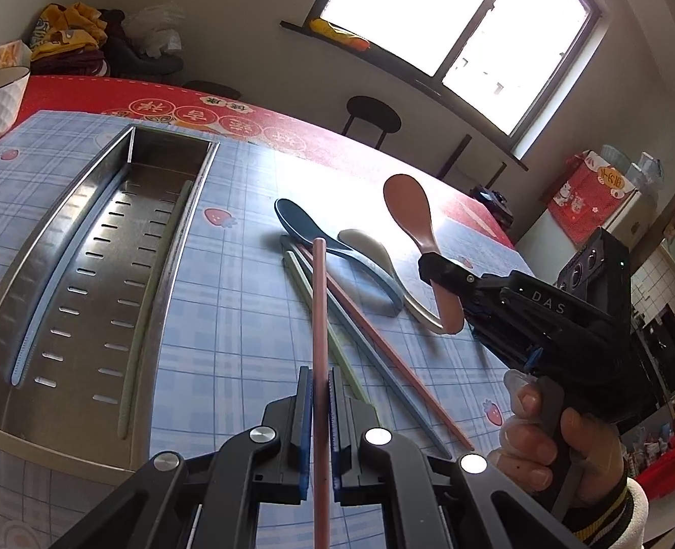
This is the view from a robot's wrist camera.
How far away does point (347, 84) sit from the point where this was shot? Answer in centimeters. About 112.3 centimeters.
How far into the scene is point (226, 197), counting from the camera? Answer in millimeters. Looks like 274 millimeters.
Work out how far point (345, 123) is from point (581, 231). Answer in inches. Roughly 56.5 inches in a straight line.
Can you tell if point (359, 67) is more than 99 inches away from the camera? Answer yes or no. no
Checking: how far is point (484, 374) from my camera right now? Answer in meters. The camera is 0.273 meters from point (484, 374).
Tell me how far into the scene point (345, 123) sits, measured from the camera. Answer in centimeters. The camera is 124.4 centimeters from point (345, 123).
